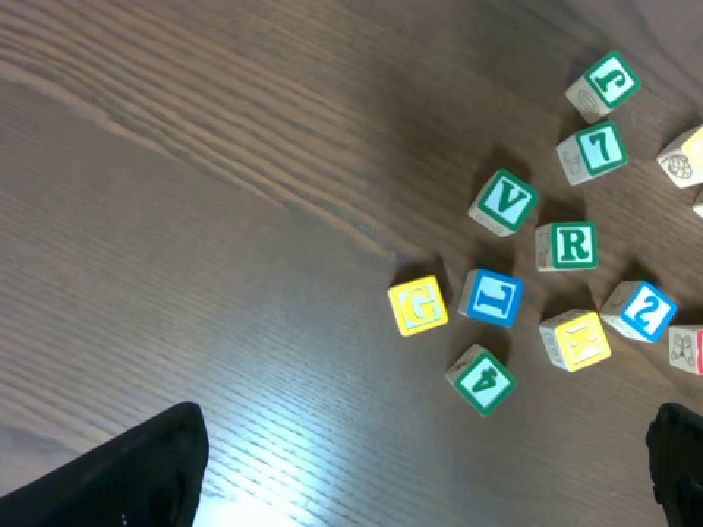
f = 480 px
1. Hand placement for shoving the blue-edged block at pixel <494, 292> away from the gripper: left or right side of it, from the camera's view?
Left
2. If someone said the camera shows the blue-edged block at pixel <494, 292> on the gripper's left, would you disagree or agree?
Disagree
